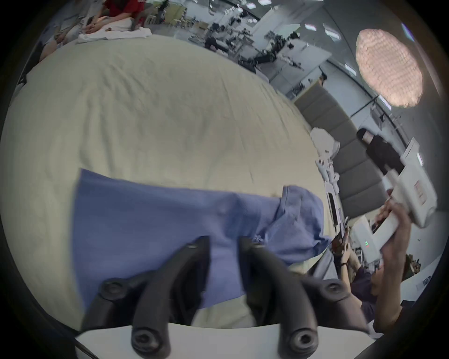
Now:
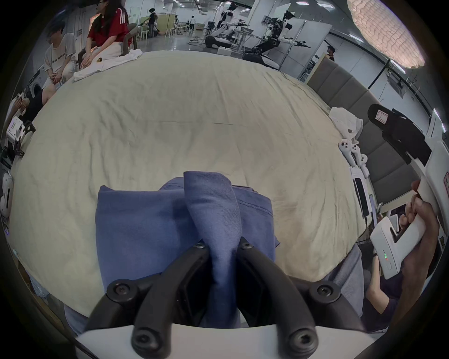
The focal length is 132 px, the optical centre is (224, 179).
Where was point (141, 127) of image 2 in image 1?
[151, 99]
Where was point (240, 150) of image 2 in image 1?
[244, 146]
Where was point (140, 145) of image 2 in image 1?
[149, 116]
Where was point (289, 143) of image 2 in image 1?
[280, 150]
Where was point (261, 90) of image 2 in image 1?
[258, 98]
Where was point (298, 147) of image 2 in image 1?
[286, 155]
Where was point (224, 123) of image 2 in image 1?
[231, 118]
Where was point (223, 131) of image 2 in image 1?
[230, 125]
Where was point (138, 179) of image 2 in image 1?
[145, 151]
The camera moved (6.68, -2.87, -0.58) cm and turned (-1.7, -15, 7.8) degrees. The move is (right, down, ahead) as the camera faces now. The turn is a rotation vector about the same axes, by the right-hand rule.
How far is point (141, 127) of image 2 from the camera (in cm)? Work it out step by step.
Same point in image 1: (151, 99)
Lens distortion: too large to triangulate
Estimated depth: about 21.2 cm
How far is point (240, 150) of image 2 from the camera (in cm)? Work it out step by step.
Same point in image 1: (244, 146)
Lens distortion: small
Without the rotation = (244, 146) rotated by (1.7, 15, -7.8) degrees = (276, 134)
Shift in x = 276 - 240 = 36 px
Pixels from centre = 276 - 224 = 52 px
Depth = (focal length * move right - pixels from centre * move ahead) / shift = (132 * 6.68 - 52 * (-0.58)) / 36 = (881.76 - (-30.16)) / 36 = 911.92 / 36 = 25.3 cm
